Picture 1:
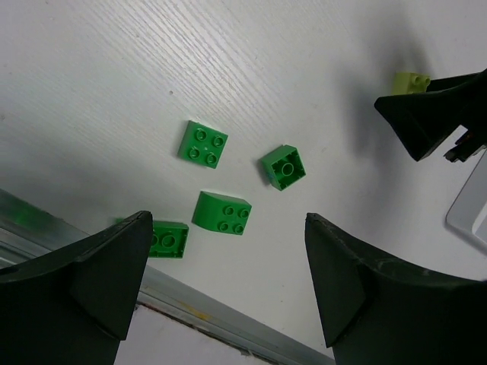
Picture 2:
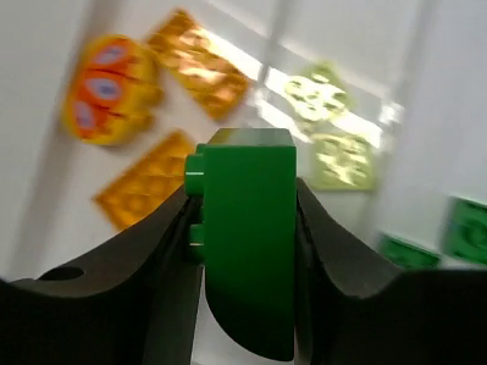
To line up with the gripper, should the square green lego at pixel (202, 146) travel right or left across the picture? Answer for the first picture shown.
right

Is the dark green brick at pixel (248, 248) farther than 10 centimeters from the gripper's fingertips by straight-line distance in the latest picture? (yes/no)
no

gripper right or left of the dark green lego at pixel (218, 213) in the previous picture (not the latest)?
right

